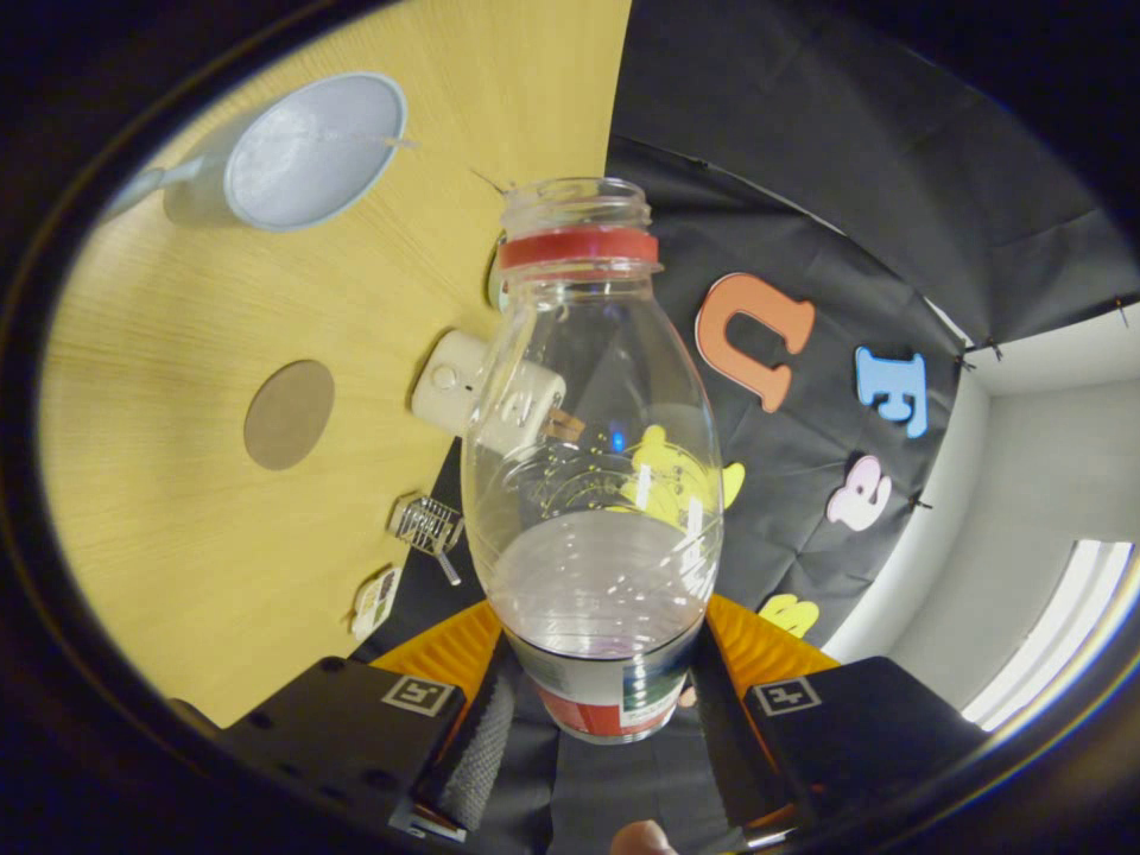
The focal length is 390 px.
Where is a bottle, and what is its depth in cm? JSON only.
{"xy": [590, 449], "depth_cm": 7.7}
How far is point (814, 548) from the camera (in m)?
0.968
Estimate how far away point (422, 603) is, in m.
0.754
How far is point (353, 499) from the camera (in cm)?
43.5
